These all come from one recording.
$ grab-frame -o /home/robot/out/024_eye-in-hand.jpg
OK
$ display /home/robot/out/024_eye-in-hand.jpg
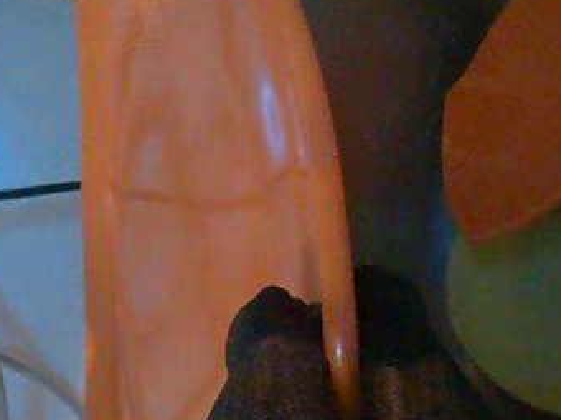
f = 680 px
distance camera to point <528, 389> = 13.1 inches
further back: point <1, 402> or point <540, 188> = Point <1, 402>
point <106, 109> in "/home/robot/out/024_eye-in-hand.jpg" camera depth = 9.0 inches
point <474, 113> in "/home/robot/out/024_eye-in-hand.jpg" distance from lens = 15.4 inches
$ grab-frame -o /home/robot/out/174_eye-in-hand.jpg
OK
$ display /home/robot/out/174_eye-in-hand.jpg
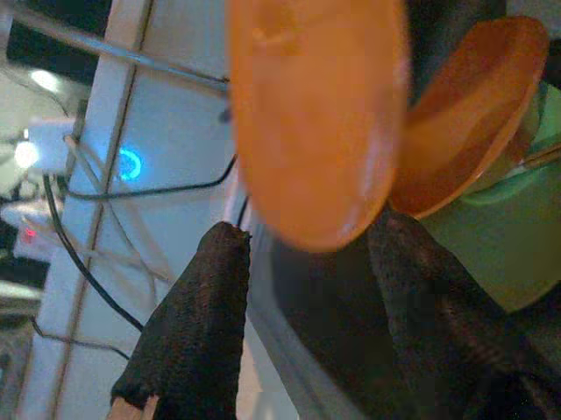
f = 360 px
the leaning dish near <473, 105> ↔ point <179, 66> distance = 12.8 inches
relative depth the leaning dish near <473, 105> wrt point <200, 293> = 9.0 inches
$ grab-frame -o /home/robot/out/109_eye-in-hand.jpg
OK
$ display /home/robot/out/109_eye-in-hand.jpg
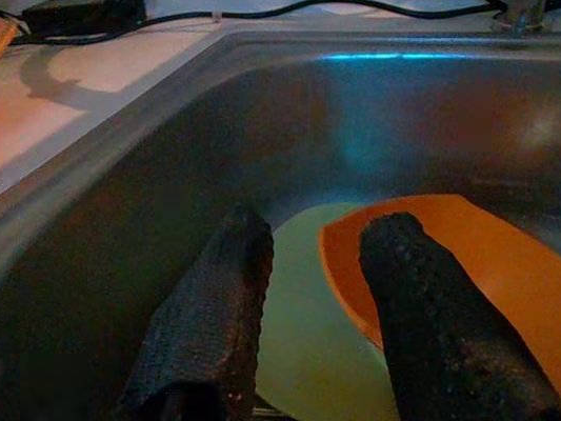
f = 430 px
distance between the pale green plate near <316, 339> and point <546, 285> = 6.9 inches
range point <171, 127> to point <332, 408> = 8.6 inches
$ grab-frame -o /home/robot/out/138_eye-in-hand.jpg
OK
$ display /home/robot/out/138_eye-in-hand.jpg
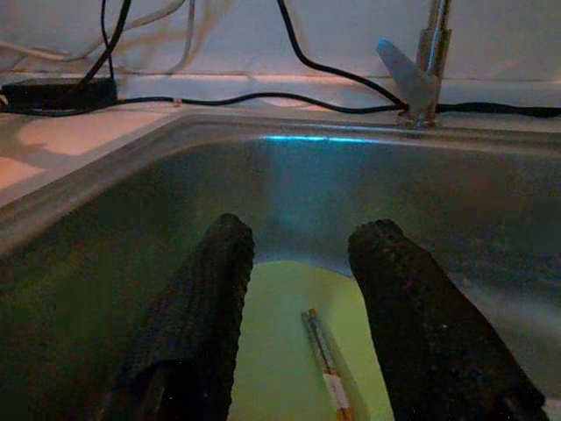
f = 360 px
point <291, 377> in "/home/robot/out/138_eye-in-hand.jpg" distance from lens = 11.3 inches
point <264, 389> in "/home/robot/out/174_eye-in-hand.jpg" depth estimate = 12.2 inches
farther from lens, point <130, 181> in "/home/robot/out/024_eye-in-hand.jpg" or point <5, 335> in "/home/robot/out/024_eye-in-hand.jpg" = Point <5, 335> in "/home/robot/out/024_eye-in-hand.jpg"
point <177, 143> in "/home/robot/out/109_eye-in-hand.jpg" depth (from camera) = 11.8 inches
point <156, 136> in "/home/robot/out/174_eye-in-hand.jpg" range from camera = 17.9 inches
